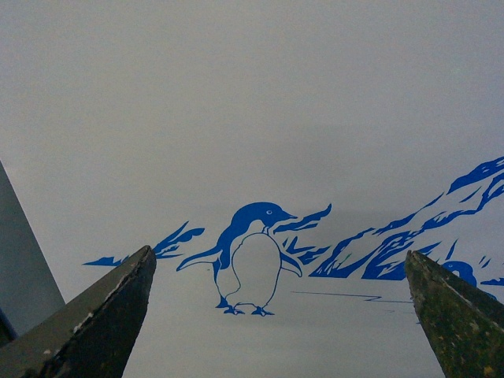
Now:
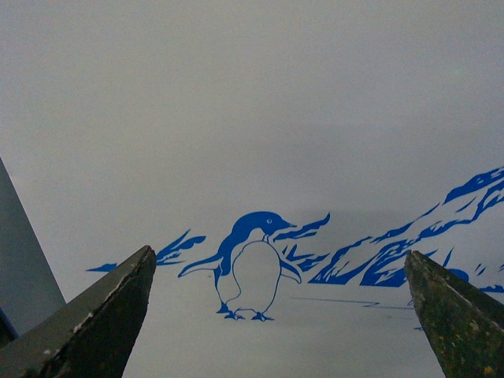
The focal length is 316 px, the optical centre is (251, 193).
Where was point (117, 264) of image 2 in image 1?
[115, 259]
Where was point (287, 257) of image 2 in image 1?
[288, 250]
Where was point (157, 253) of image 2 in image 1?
[155, 246]
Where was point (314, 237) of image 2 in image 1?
[315, 229]
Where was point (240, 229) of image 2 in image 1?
[239, 221]
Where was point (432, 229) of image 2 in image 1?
[436, 220]
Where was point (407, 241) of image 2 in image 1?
[410, 232]
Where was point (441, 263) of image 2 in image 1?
[444, 256]
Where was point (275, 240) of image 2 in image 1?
[275, 232]
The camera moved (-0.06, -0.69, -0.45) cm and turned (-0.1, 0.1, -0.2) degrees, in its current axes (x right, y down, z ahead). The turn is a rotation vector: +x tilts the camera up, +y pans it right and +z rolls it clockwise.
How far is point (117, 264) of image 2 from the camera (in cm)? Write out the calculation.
Match in image 1: (115, 259)
Lens distortion: small
Without the rotation = (115, 259) rotated by (0.1, -0.1, 0.2) degrees = (114, 258)
Shift in y = 258 - 264 = -6 px, too small to triangulate
Depth by eye ~ 27.2 cm
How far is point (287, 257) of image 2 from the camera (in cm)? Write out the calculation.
Match in image 1: (288, 250)
Lens distortion: small
Without the rotation = (288, 250) rotated by (0.1, -0.1, 0.2) degrees = (287, 250)
Shift in y = 250 - 257 = -7 px, too small to triangulate
Depth by eye ~ 25.6 cm
